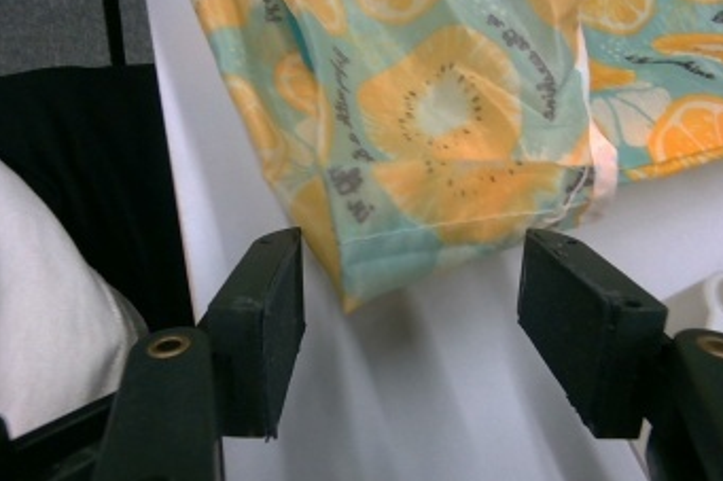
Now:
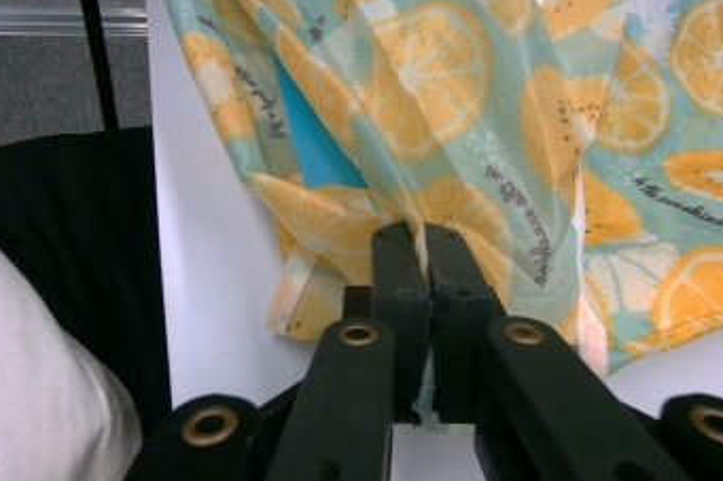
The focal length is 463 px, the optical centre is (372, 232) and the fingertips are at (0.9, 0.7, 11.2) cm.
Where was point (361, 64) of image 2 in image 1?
out of view
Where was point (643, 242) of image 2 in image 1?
[639, 88]
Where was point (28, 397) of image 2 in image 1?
[47, 307]
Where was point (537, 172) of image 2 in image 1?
[538, 15]
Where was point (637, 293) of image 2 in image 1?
[634, 131]
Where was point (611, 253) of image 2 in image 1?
[611, 96]
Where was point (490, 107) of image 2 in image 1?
out of view
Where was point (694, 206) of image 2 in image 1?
[685, 61]
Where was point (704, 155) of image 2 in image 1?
[688, 37]
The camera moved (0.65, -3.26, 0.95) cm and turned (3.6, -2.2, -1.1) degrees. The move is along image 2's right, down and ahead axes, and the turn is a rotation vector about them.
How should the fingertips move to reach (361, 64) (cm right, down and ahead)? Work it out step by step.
In image 1: out of view, so can't triangulate
Estimated depth ≈ 12.9 cm
Right of the camera = (x − centre x) × depth / focal length = (361 − 372) × 12.9 / 463 = -0.3 cm
Down from the camera = (y − centre y) × depth / focal length = (64 − 232) × 12.9 / 463 = -4.7 cm
Offset = (right, down, depth) − fingertips = (-0.3, -4.7, 12.9) − (0.9, 0.7, 11.2) = (-1.2, -5.4, 1.7) cm
Between the fingers? no
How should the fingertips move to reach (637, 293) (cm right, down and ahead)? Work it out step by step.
In image 1: (634, 131)
Lens distortion: small
With the camera's turn undone = (634, 131) rotated by (-3.6, 2.2, 1.1) degrees = (656, 164)
Disparity in y = 164 − 293 = -129 px
Pixels from centre = 164 − 232 = -68 px
Depth = (focal length × move down − pixels from centre × move ahead) / disparity = (463 × (-3.26) − (-68) × 0.95) / (-129) = (-1509.38 − (-64.6)) / (-129) = -1444.78 / (-129) = 11.2 cm
Right of the camera = (x − centre x) × depth / focal length = (637 − 372) × 11.2 / 463 = 6.4 cm
Down from the camera = (y − centre y) × depth / focal length = (293 − 232) × 11.2 / 463 = 1.5 cm
Offset = (right, down, depth) − fingertips = (6.4, 1.5, 11.2) − (0.9, 0.7, 11.2) = (5.5, 0.8, 0.0) cm
Between the fingers? no
